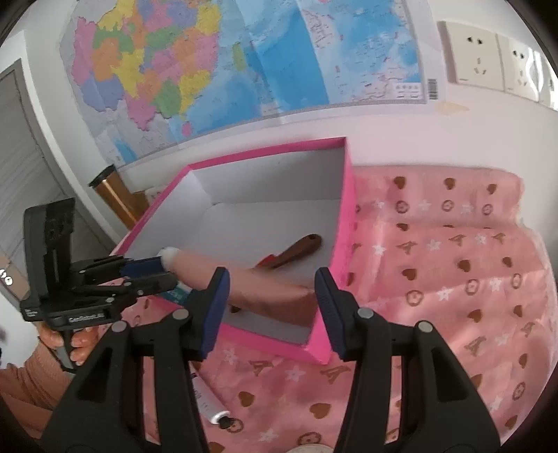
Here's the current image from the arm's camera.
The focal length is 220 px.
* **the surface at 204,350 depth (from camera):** 6.3 centimeters
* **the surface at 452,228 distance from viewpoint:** 22.0 centimeters
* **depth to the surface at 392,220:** 26.7 centimeters
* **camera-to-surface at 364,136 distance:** 26.4 centimeters
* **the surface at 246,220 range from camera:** 37.1 centimeters
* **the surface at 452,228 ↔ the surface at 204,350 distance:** 32.0 centimeters
